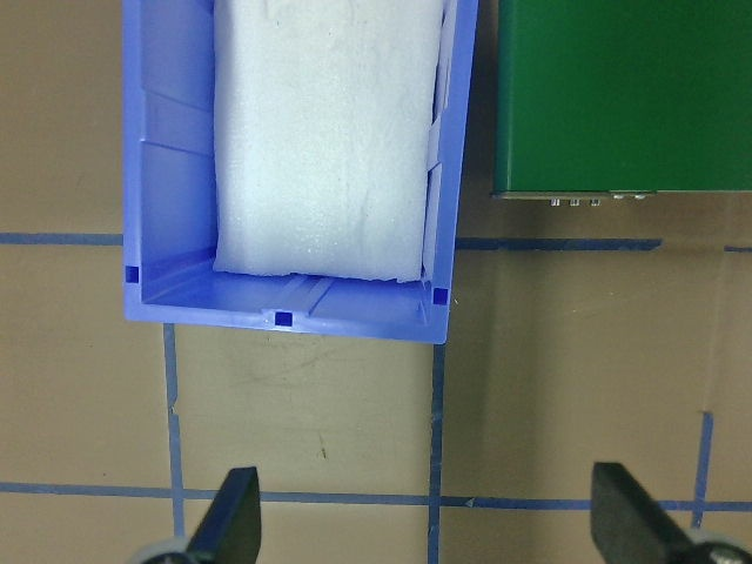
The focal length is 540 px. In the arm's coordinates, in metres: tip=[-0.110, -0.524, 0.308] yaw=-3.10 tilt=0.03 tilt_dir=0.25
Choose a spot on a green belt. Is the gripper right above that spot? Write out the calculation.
Green belt: at (623, 95)
Going straight down, the gripper lands at: (409, 343)
Gap right in the image ≈ 0.150 m
Gap up in the image ≈ 0.156 m
Image right, in the arm's axes = (cos(yaw), sin(yaw)) = (cos(-3.10), sin(-3.10)) = (-0.999, -0.042)
Image up, in the arm's axes = (-sin(yaw), cos(yaw)) = (0.042, -0.999)
Move = gap right × image right + gap up × image up = 0.150 × (-0.999, -0.042) + 0.156 × (0.042, -0.999) = (-0.143, -0.162) m
Target = tip + move = (-0.110, -0.524) + (-0.143, -0.162) = (-0.253, -0.686) m
Length of the move = √((-0.143)² + (-0.162)²) = 0.216 m
Lined up (within 0.02 m)? 0.216 ≥ 0.02, so no
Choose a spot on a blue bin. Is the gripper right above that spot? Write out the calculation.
Blue bin: at (166, 176)
Going straight down, the gripper lands at: (409, 343)
Gap right in the image ≈ -0.157 m
Gap up in the image ≈ 0.107 m
Image right, in the arm's axes = (cos(yaw), sin(yaw)) = (cos(-3.10), sin(-3.10)) = (-0.999, -0.042)
Image up, in the arm's axes = (-sin(yaw), cos(yaw)) = (0.042, -0.999)
Move = gap right × image right + gap up × image up = -0.157 × (-0.999, -0.042) + 0.107 × (0.042, -0.999) = (0.161, -0.100) m
Target = tip + move = (-0.110, -0.524) + (0.161, -0.100) = (0.051, -0.624) m
Length of the move = √(0.161² + (-0.100)²) = 0.190 m
Lined up (within 0.02 m)? 0.190 ≥ 0.02, so no
